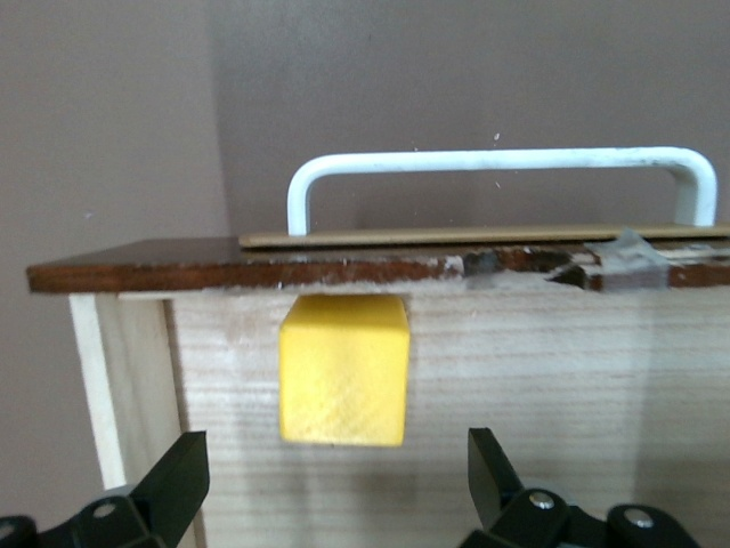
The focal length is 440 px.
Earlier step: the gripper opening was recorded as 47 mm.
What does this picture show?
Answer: A robot gripper's two black fingers are in front of a wooden piece of furniture with a worn dark brown top, a white bar handle above it and a yellow block just under its edge.
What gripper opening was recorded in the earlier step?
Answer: 47 mm
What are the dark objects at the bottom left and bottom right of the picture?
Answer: They are the black fingers of the gripper.
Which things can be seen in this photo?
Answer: A white handle, a yellow block, a wooden structure with a brown top, some tape, a wall and black gripper fingers.
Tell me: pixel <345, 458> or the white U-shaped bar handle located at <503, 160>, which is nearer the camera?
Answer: The white U-shaped bar handle located at <503, 160>
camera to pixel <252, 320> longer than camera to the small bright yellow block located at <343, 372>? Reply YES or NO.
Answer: YES
